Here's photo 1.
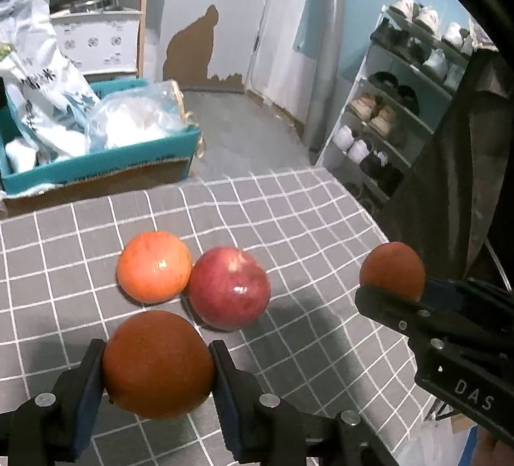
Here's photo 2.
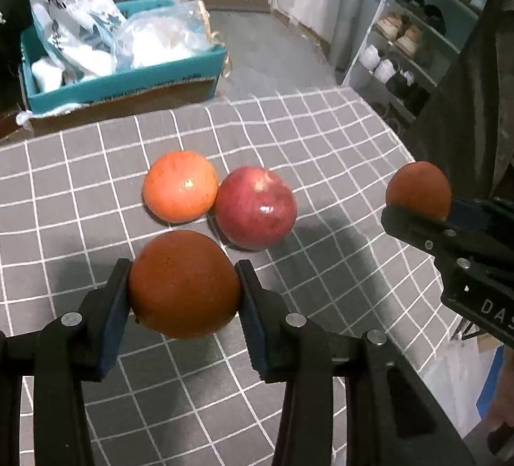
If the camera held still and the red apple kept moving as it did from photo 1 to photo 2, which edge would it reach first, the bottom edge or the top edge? The top edge.
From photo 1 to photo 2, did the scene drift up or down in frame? Up.
